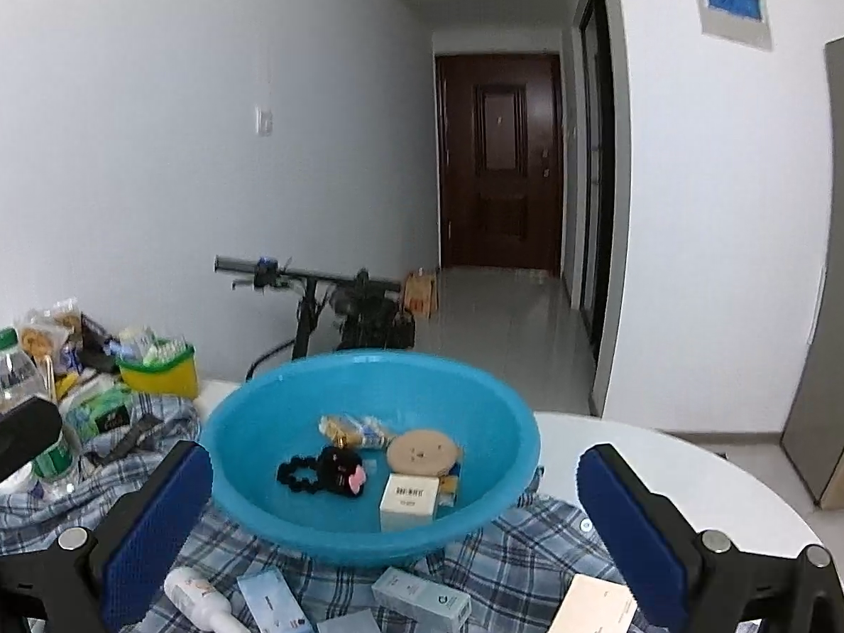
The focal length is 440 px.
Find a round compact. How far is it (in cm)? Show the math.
Location: (422, 452)
Edges: (387, 450), (460, 455)
Apparent size = sqrt((460 - 387)^2 + (455 - 450)^2) = 73 px
True size: about 8.3 cm
Distance from the camera = focal length * true size / apparent size = 440 * 8.3 / 73 = 50.0 cm
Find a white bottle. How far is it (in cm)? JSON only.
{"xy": [194, 596], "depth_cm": 27.9}
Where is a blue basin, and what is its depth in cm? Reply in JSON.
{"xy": [269, 423], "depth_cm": 50.8}
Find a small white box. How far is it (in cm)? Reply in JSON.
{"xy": [411, 496], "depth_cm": 39.5}
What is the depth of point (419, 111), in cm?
335.8
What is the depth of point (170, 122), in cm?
97.8
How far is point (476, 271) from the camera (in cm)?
431.1
